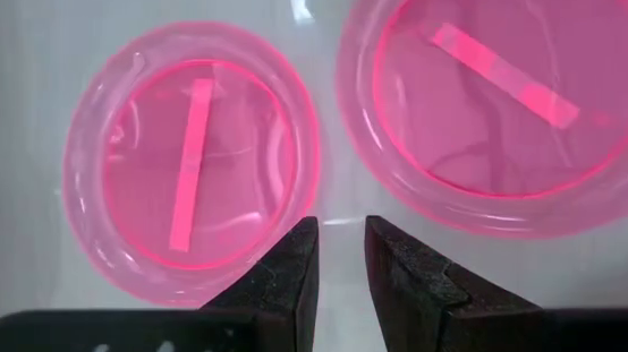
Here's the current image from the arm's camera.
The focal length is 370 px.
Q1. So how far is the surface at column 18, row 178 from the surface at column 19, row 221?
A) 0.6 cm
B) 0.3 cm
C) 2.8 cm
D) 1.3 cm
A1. C)

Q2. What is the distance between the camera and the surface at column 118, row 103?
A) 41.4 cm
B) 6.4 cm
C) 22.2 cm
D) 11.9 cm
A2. C)

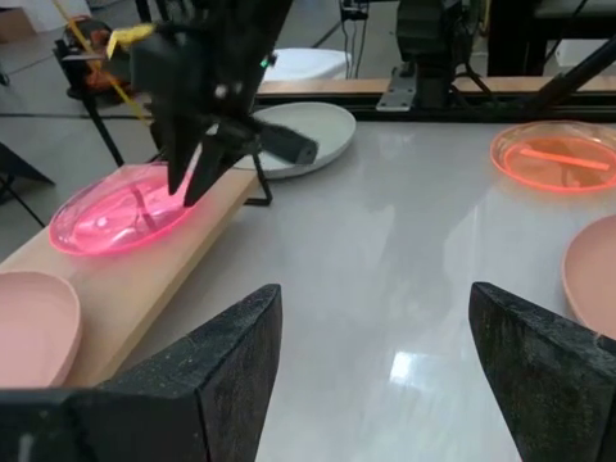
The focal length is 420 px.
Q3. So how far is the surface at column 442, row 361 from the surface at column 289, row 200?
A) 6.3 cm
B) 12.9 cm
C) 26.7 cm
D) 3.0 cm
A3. C)

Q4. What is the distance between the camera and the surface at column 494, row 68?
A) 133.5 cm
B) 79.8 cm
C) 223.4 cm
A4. B)

